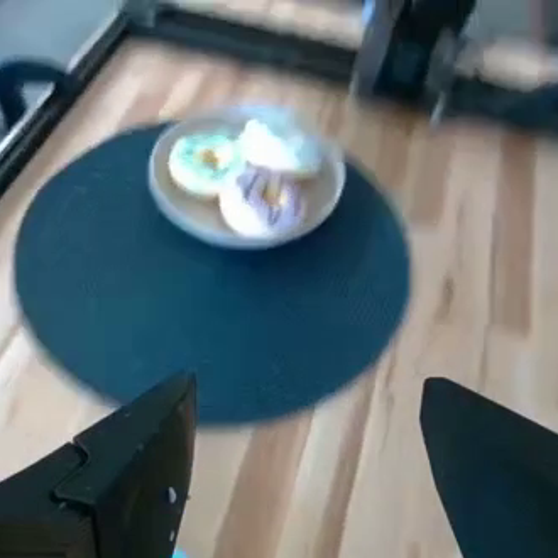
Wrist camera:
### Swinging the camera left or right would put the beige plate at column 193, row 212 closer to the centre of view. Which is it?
Left.

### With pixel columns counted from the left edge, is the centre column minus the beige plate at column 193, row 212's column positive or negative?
Positive.

